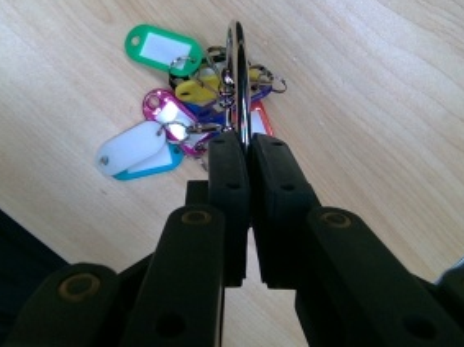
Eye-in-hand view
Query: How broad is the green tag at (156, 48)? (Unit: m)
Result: Approximately 0.021 m
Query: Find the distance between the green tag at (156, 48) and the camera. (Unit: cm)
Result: Approximately 20.3 cm
